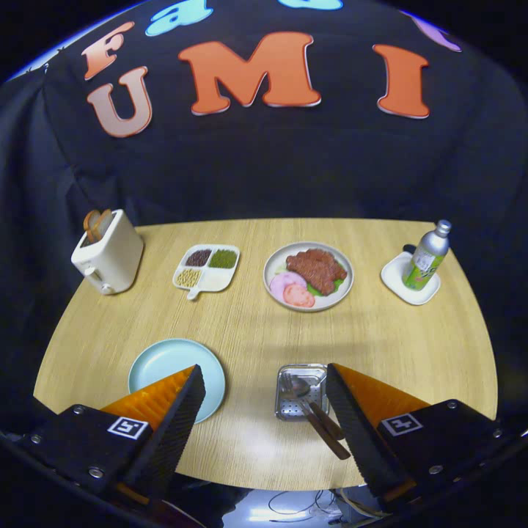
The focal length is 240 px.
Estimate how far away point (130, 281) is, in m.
0.575
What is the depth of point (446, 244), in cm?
34.6
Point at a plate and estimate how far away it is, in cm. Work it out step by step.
Position in the image: (276, 265)
Edge pixels: (263, 276), (353, 276)
Span in pixels = 353 − 263 = 90 px
Physical span ≈ 19.9 cm
Depth = focal length × physical span ÷ span in pixels = 240 × 19.9 ÷ 90 = 53.1 cm
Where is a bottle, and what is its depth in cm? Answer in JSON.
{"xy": [432, 248], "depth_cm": 35.8}
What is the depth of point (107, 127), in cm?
57.4
